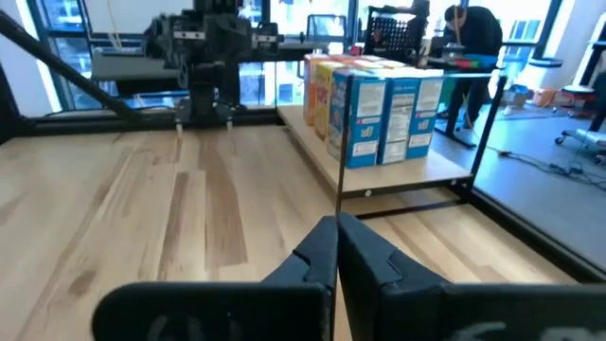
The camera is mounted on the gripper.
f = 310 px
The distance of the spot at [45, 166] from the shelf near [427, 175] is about 0.60 m.
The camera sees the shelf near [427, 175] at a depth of 0.42 m.
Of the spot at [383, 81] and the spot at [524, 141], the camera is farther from the spot at [524, 141].
